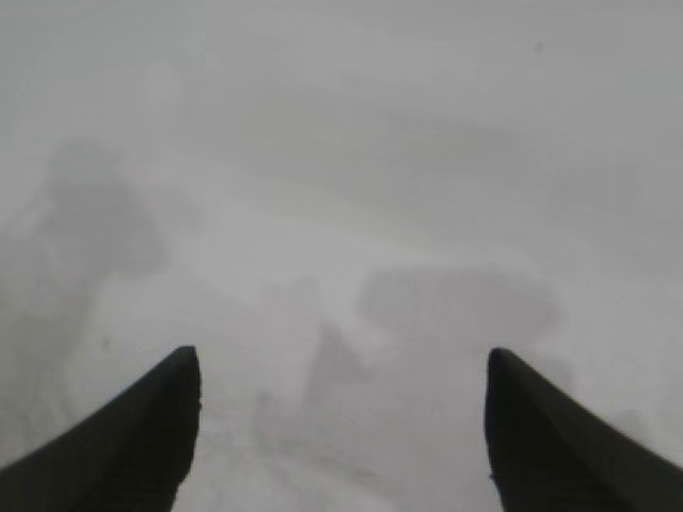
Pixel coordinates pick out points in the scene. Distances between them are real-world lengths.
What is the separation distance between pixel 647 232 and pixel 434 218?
0.103 meters

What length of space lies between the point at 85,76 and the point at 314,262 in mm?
205

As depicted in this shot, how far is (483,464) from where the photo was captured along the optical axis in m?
0.259

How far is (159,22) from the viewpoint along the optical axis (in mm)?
363

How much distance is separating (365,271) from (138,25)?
0.754 ft

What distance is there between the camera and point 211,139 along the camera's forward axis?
33.3 centimetres

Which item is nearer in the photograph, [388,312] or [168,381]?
[168,381]

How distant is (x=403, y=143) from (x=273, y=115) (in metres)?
0.081

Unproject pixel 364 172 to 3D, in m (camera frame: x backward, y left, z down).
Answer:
(-0.308, -0.011, -0.041)

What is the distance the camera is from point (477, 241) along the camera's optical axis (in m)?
0.286

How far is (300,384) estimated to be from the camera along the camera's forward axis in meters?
0.285

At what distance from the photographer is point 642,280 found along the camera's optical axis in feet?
0.871

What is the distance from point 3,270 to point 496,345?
292mm

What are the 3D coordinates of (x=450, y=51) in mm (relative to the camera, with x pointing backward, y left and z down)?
(-317, -61, -111)

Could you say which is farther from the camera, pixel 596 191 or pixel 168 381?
pixel 596 191

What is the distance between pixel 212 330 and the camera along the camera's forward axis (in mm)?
302

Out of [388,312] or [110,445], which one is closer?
[110,445]

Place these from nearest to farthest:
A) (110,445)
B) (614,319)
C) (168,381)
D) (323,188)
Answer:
(110,445)
(168,381)
(614,319)
(323,188)

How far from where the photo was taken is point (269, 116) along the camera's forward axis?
1.079 ft

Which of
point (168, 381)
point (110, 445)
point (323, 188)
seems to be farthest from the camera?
point (323, 188)

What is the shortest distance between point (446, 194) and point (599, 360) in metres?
0.110

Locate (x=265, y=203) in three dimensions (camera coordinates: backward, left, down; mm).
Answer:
(-315, 46, -24)

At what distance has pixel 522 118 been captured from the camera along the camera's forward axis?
0.978 ft
